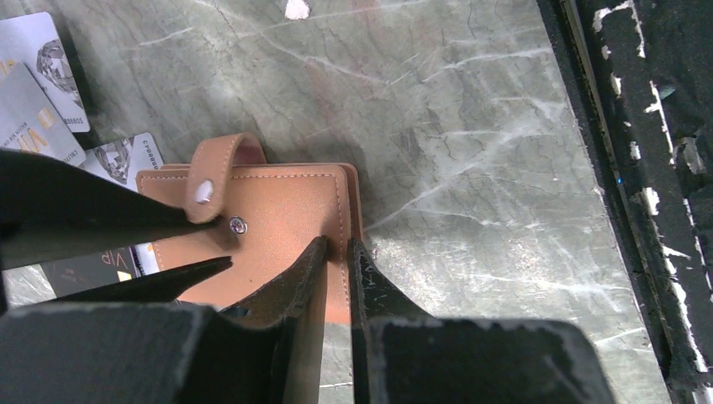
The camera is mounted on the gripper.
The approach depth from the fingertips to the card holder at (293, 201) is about 0.013 metres.
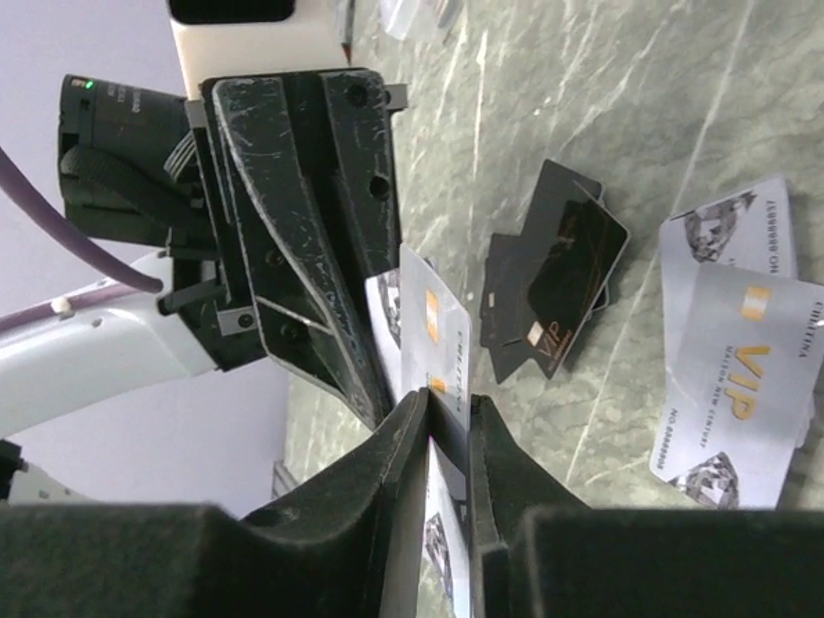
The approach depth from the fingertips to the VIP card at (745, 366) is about 0.040 metres.
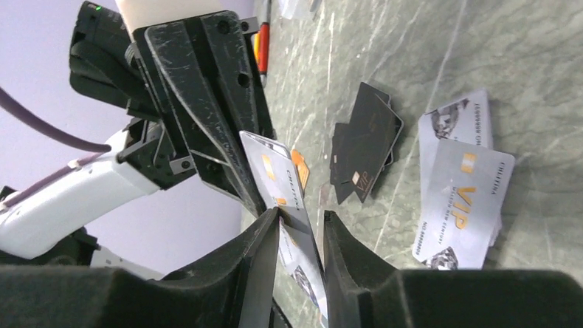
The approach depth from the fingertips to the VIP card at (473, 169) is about 0.040 metres.
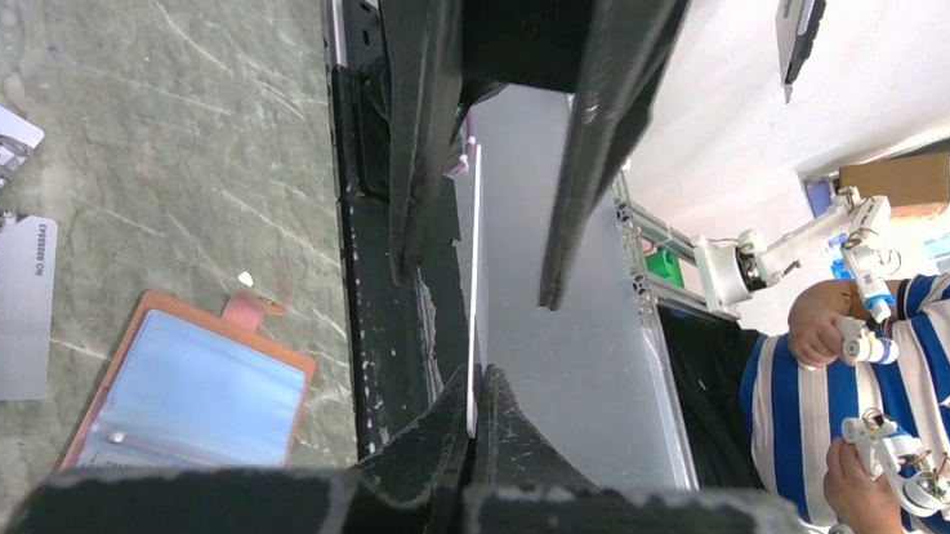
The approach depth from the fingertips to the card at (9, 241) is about 0.106 metres.
